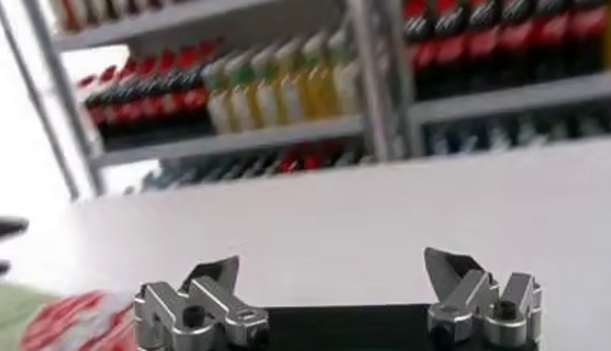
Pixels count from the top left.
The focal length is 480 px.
> Depth difference? pixel (211, 49) vs. pixel (118, 249).
Approximately 80.0 centimetres
> Camera-to-pixel (455, 9) range?
Approximately 104.6 centimetres
> Check whether pixel (300, 204) lies at a greater depth than pixel (472, 194). Write 1 for yes and 0 for no.
1
> For the log: distance between pixel (211, 49) and pixel (303, 235)?
Approximately 102.7 centimetres
